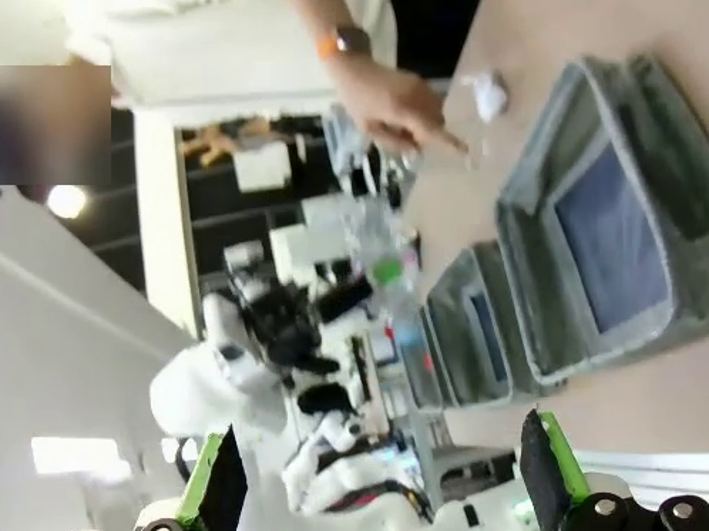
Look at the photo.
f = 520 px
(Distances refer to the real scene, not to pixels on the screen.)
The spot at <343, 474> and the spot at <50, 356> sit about 1.85 m from each other.
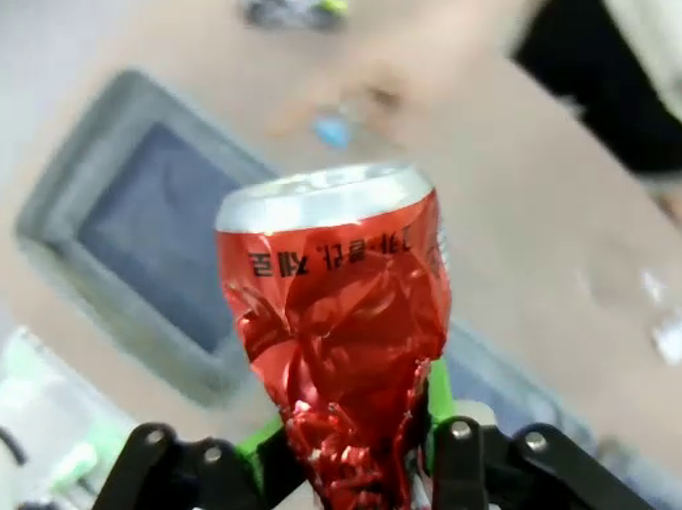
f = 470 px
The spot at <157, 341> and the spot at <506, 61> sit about 0.51 m from each other.
